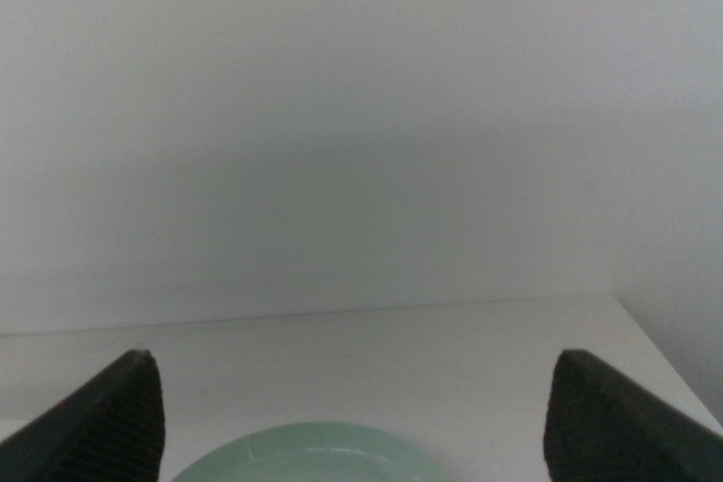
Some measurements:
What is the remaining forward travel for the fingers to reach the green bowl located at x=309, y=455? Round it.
Around 26 centimetres to go.
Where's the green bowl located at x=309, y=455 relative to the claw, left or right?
It's left for the green bowl located at x=309, y=455.
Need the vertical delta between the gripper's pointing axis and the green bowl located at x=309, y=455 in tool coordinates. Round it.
22 centimetres down in the wrist view.
